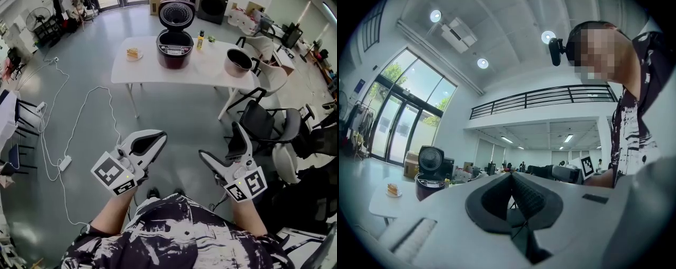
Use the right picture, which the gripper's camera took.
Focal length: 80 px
Operator: Can you measure the spot at x=558, y=136 to the spot at x=443, y=170? Measure in cm. Round it.
Robot: 512 cm
Operator: Depth reading at the spot at x=480, y=90? Measure in cm. Round it.
Robot: 440 cm
Operator: How much greater is the camera distance to the spot at x=552, y=147 than to the spot at x=468, y=64? Measure in cm. Round it.
Robot: 227 cm
Operator: How far is the spot at x=535, y=78 to the spot at x=468, y=64? Measure in cm. Round it.
Robot: 397 cm
Operator: What's the z-distance of the spot at x=558, y=136 from the camera? Measure in cm. Round it.
Robot: 358 cm
Operator: Is the camera more than 93 cm away from the spot at x=443, y=170? Write 1 for yes and 0 for no.
Robot: 1
